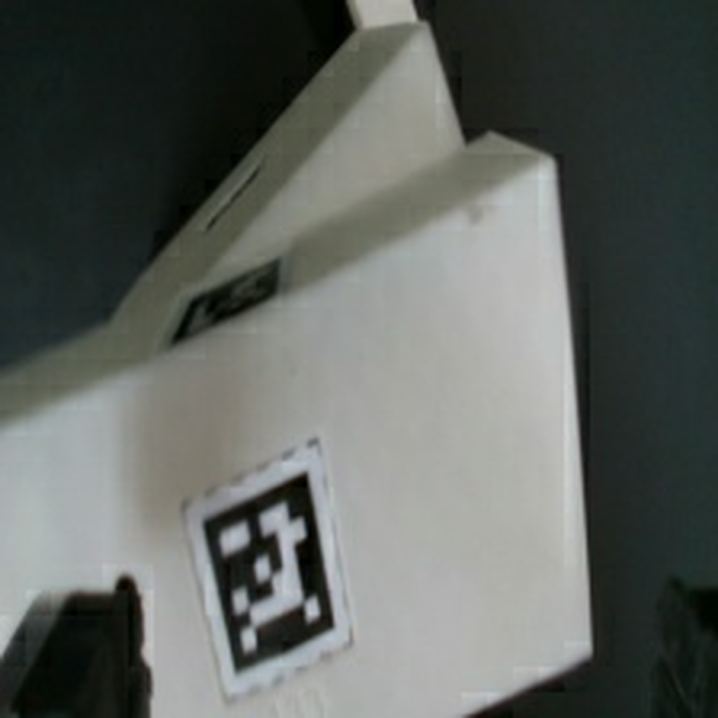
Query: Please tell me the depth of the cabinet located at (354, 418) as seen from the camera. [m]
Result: The cabinet located at (354, 418) sits about 0.092 m away.
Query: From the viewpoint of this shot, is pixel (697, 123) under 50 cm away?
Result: Yes
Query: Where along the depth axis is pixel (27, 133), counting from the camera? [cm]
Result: Pixel (27, 133) sits about 22.5 cm away.
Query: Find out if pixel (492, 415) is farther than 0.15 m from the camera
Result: No
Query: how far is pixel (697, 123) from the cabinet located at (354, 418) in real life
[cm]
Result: 24.5 cm
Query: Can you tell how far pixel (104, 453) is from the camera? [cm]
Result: I'd estimate 9.0 cm.
